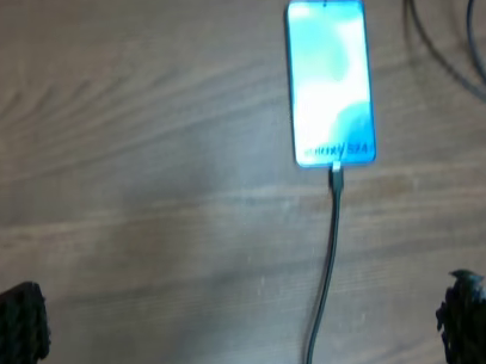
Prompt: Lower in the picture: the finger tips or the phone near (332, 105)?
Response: the finger tips

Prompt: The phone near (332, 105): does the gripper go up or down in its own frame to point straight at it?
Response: down

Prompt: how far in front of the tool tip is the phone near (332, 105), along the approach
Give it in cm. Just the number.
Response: 27.8

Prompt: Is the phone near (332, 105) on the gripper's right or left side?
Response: right

